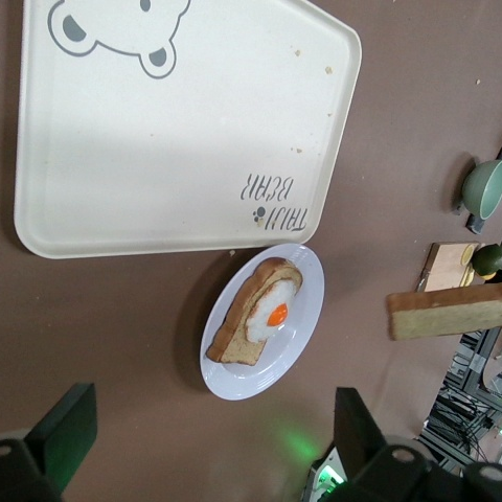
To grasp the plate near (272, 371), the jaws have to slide right.
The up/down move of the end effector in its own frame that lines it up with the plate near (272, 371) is 5.4 inches down.
